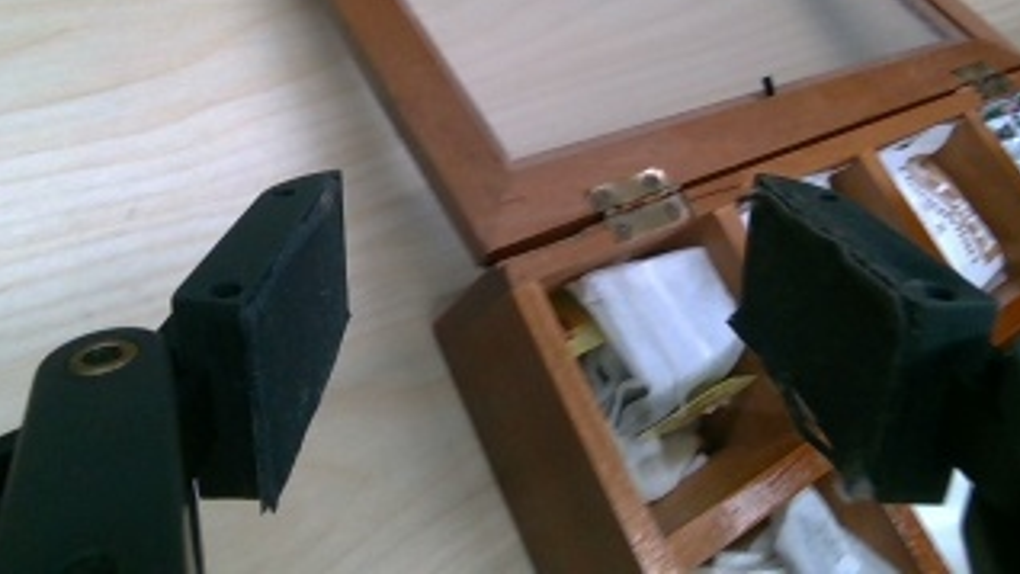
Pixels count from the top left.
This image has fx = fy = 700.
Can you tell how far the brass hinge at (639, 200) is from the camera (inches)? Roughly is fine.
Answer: about 7in
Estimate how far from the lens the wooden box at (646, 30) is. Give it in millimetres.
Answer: about 276mm
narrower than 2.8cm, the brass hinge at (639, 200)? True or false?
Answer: true
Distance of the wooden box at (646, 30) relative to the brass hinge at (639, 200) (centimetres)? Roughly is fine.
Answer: about 13cm
